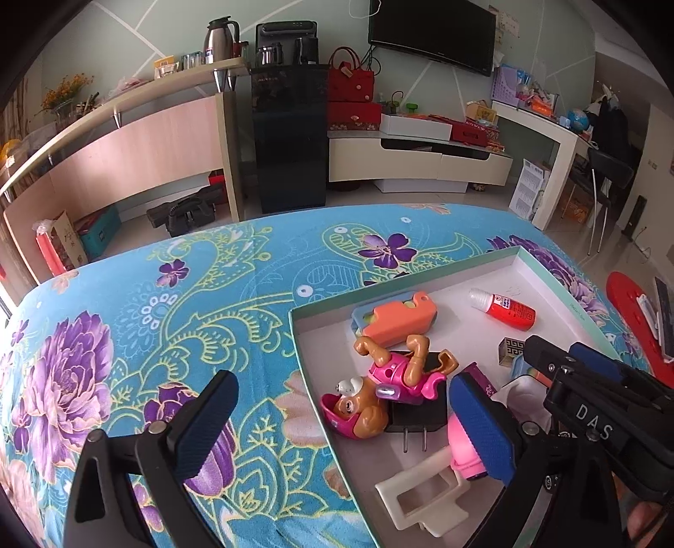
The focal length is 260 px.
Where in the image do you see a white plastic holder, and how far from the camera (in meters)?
(421, 497), 0.122 meters

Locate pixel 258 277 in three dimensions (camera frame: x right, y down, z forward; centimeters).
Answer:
(-8.4, -2.0, 24.8)

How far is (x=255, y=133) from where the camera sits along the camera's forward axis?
0.89 meters

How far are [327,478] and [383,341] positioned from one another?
106 millimetres

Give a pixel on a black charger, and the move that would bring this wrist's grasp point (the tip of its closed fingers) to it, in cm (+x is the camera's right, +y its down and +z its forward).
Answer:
(415, 415), offset (4.5, 3.6, 1.0)

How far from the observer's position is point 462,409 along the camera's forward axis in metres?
0.09

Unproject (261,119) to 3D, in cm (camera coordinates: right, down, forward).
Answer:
(-33.4, -73.4, 84.9)

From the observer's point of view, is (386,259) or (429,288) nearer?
(429,288)

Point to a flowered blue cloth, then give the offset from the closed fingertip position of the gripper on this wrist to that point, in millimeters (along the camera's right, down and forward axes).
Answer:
(168, 316), offset (-168, -16, 79)

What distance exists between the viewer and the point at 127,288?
0.756 feet

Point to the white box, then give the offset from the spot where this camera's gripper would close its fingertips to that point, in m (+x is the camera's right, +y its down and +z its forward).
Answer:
[523, 280], offset (0.229, -0.057, 0.138)

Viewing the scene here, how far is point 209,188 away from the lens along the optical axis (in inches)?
42.56

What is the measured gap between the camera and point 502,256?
265 mm

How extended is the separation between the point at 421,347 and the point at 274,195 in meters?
1.17

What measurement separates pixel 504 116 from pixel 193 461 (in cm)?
218.6

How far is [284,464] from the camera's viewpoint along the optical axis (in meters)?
0.14

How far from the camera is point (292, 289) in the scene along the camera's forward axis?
0.790 ft

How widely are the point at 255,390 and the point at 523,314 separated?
0.25 m

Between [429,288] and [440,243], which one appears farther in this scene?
[440,243]

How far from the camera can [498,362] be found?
0.625 ft

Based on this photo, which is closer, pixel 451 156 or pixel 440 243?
pixel 440 243
